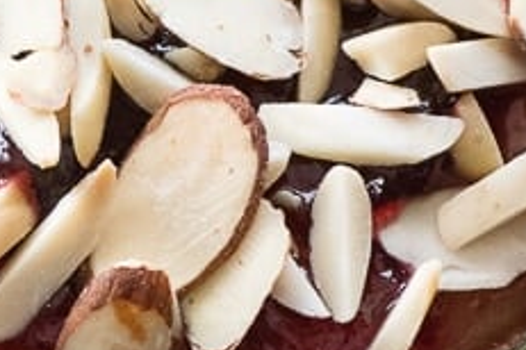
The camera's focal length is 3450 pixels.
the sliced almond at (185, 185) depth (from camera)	351 mm
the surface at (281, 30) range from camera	364 mm
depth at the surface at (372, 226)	357 mm
